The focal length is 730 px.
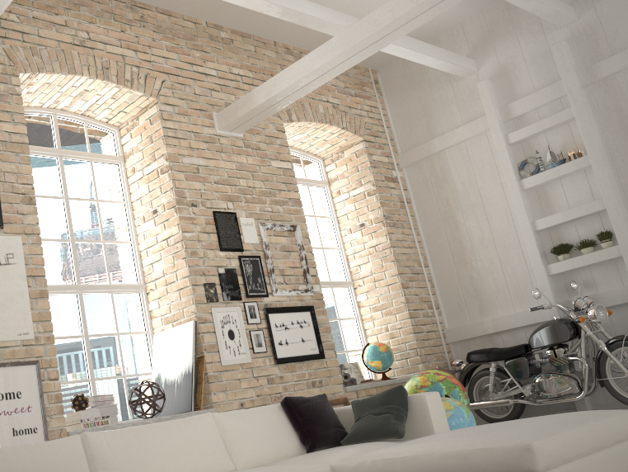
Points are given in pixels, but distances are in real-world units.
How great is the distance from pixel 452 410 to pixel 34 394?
10.8ft

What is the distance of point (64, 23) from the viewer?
6196 mm

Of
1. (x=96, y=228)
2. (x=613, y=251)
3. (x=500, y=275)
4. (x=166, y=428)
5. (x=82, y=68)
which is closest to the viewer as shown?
(x=166, y=428)

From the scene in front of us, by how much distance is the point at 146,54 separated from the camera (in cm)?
685

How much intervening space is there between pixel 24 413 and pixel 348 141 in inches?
220

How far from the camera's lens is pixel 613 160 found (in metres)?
8.14

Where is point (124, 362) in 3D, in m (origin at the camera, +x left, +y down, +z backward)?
(1.69, 1.14, -6.41)

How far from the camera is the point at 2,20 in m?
5.71

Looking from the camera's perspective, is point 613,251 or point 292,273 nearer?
point 292,273

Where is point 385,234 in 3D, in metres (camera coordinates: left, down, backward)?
(-0.82, -0.01, -8.98)

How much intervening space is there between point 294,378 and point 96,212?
243 cm

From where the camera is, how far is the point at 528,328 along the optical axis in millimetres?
8626

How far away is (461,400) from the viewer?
7353mm

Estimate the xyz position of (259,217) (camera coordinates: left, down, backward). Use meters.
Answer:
(0.54, -0.18, -7.33)

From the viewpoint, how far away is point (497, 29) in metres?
8.97

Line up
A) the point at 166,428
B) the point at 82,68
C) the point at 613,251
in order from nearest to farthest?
the point at 166,428, the point at 82,68, the point at 613,251

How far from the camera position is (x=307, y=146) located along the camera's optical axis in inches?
364

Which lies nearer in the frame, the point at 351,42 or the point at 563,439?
the point at 563,439

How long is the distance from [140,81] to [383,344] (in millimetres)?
4002

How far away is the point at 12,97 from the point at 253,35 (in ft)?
11.0

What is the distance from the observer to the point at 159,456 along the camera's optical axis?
3.98m

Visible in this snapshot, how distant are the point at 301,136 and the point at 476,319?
2.95 m

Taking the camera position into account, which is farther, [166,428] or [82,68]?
[82,68]
